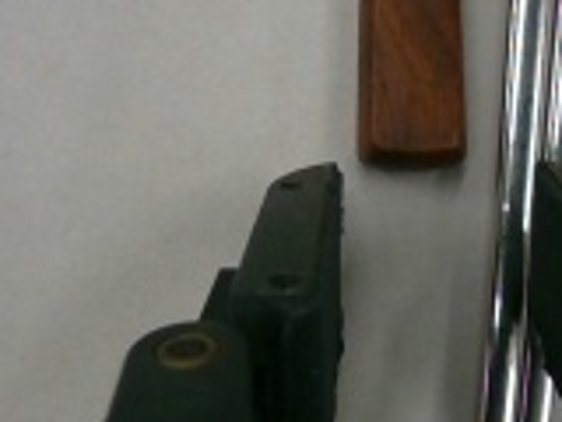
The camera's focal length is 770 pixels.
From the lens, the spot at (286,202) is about 9.2 centimetres away.
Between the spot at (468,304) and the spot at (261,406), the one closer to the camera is the spot at (261,406).
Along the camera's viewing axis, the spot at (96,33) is 12.4 centimetres out.
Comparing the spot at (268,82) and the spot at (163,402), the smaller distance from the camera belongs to the spot at (163,402).
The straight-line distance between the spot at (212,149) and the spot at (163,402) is 6.4 centimetres.
